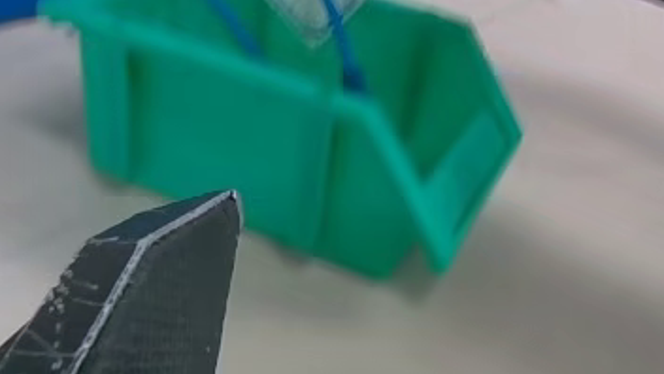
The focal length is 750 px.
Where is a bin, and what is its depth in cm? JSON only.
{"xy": [282, 138], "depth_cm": 25.8}
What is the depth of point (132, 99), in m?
0.278
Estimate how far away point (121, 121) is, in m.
0.283
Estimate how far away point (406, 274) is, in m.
0.290
